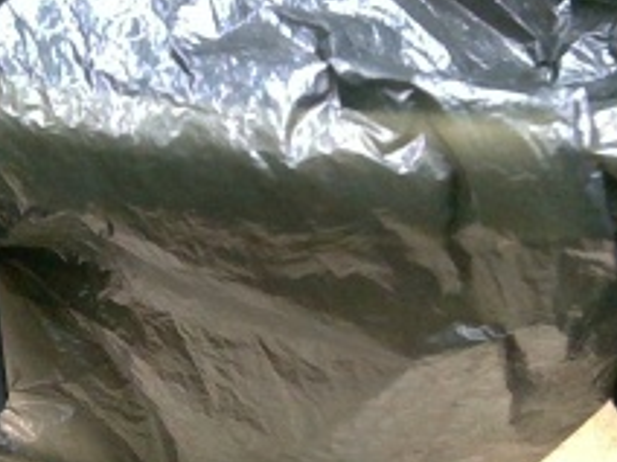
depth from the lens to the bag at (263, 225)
70 mm.
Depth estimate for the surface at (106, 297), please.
82 mm.
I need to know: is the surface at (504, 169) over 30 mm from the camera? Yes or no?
Yes.
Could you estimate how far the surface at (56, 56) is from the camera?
70 mm.
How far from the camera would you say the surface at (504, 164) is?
70 mm.
